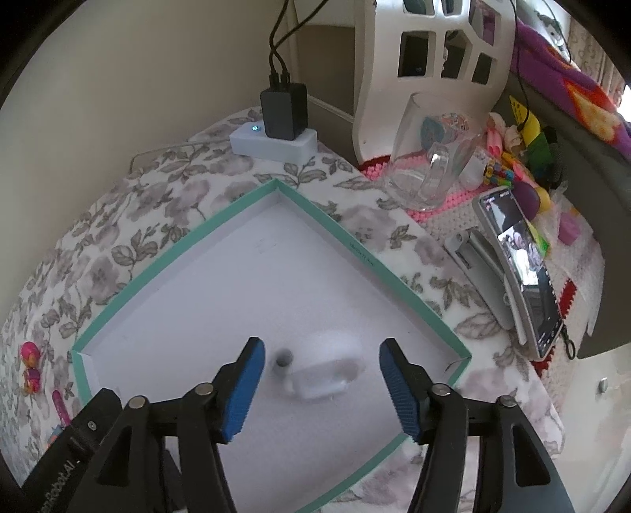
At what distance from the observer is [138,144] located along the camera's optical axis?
30.4 cm

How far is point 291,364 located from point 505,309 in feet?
0.664

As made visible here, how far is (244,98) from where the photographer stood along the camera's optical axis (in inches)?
14.58

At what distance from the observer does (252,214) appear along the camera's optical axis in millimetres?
233

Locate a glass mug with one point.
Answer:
(430,174)

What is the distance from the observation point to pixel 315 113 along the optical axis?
374 mm

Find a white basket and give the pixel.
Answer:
[434,51]

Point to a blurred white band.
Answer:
(325, 375)

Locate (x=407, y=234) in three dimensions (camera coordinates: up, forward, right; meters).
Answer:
(0.043, 0.227, 0.086)

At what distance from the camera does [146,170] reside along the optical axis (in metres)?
0.308

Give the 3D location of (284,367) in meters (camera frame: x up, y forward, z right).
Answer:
(-0.066, 0.169, -0.026)

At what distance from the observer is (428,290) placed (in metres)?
0.199

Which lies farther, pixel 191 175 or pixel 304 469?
pixel 191 175

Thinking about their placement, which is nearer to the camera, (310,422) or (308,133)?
(310,422)

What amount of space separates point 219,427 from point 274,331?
0.125 metres

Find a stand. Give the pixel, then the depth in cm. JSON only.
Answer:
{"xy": [478, 278], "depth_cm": 20.3}

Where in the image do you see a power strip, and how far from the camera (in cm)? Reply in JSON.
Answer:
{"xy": [274, 144], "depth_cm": 26.5}

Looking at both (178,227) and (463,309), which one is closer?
(463,309)

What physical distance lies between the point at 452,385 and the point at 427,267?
0.111 meters

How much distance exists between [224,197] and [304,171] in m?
0.100

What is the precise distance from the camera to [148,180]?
0.292 metres

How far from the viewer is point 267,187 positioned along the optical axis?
0.728 feet
